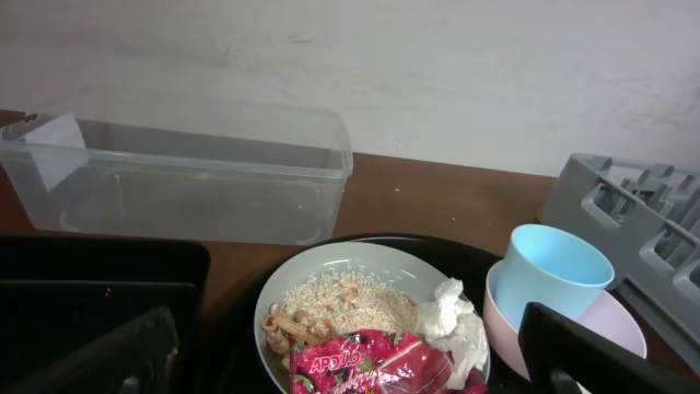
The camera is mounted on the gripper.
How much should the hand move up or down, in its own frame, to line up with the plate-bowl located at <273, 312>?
Down 0.139 m.
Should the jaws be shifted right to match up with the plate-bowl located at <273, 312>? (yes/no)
No.
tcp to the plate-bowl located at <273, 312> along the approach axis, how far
About 0.148 m.
